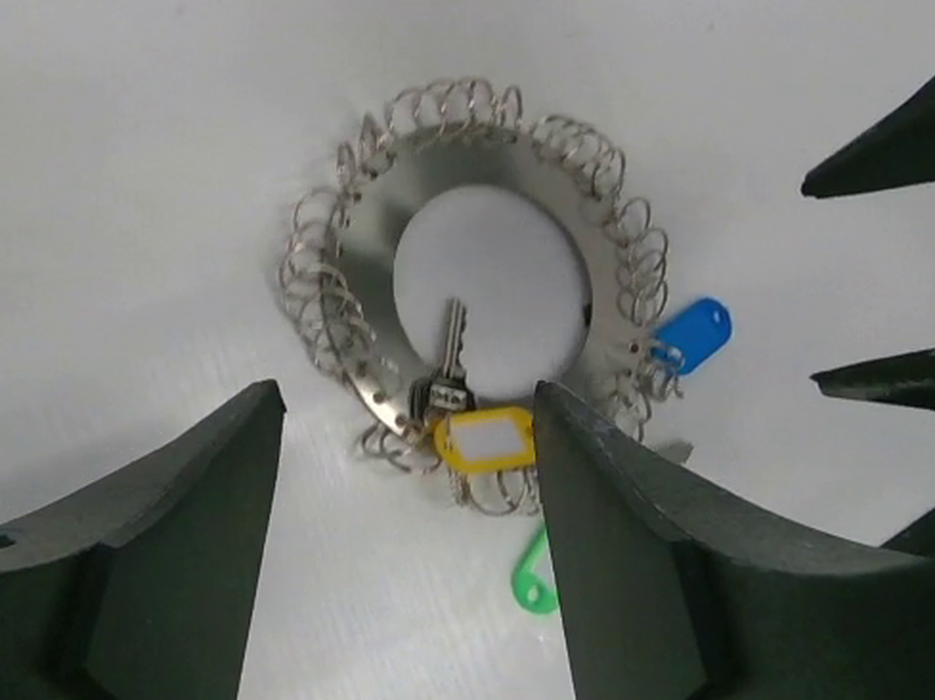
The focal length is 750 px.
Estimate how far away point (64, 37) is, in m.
0.258
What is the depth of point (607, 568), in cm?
9.3
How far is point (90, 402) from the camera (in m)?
0.239
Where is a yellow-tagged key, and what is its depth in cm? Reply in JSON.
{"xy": [482, 440], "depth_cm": 27.1}
